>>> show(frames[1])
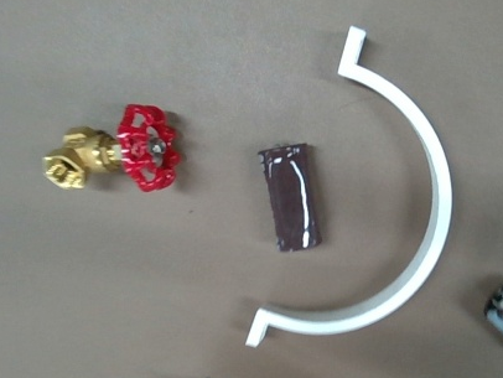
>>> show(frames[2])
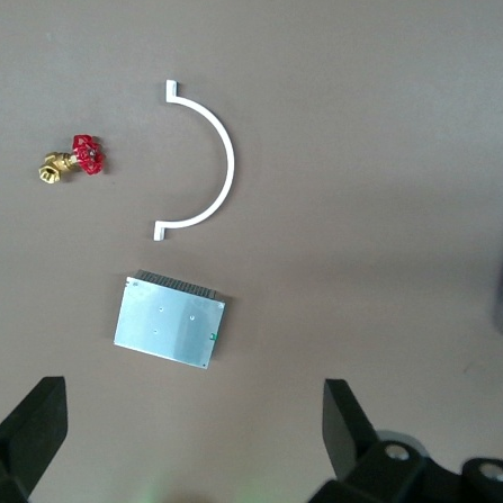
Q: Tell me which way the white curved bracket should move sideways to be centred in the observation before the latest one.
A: Left
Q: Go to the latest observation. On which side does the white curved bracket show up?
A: Left
